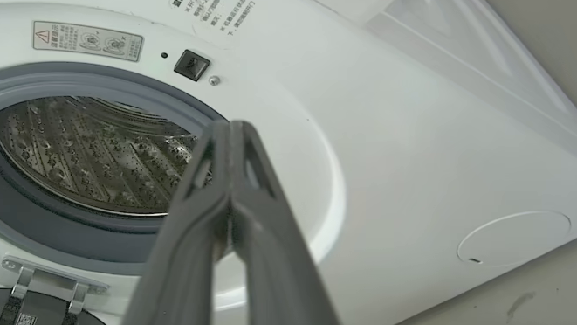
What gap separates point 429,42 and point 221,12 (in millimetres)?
190

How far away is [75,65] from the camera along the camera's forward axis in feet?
1.02

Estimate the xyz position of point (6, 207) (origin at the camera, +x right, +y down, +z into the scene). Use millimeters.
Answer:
(-338, 57, 479)

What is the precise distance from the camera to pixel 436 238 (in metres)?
0.50

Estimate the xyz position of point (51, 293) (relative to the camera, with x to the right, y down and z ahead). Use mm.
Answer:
(-317, 177, 556)

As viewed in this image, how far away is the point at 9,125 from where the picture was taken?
1.620 feet

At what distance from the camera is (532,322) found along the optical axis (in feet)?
1.80

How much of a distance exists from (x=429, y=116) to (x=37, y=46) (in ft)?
1.02

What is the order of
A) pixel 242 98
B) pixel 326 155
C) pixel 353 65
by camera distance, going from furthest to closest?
pixel 326 155 > pixel 242 98 > pixel 353 65

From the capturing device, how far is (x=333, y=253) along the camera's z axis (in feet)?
1.64

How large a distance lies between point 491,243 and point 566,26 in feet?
1.14

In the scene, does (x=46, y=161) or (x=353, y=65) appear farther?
(x=46, y=161)

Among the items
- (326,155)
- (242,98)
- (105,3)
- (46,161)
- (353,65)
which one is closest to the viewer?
(105,3)

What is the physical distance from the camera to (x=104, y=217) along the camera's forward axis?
1.964ft

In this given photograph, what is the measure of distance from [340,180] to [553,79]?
0.40m

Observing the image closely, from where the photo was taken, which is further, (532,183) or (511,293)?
(511,293)

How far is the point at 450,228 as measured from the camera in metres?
0.48

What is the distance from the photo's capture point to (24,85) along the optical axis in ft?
1.05

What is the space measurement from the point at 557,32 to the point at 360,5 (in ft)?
1.52

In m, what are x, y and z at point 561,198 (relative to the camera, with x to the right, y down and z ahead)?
(0.259, 0.033, 0.455)

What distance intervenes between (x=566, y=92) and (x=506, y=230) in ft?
0.79

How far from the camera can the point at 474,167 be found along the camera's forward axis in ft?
1.33

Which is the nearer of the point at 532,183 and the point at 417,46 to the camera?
the point at 417,46
